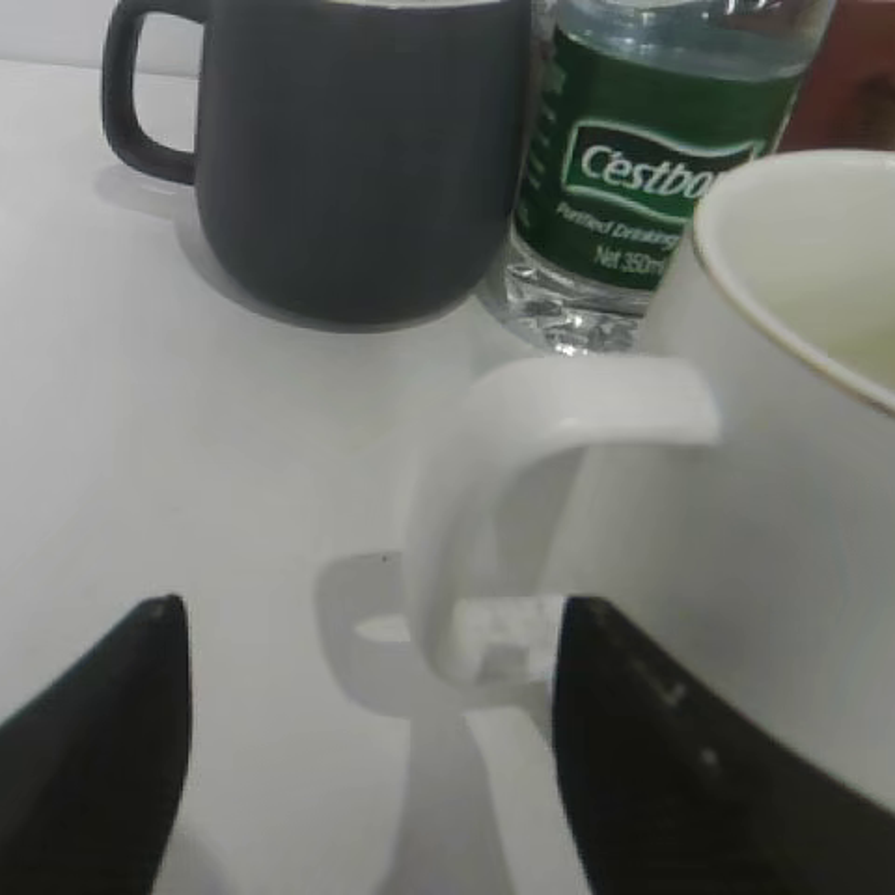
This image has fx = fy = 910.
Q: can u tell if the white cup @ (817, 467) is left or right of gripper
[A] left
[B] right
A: [B]
